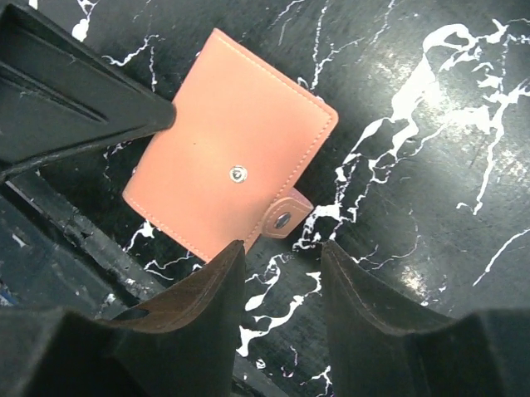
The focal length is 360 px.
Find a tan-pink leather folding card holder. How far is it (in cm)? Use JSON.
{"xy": [220, 168], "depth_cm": 18.2}
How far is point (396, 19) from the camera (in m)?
0.169
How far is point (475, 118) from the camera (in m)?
0.172
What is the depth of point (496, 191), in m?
0.177
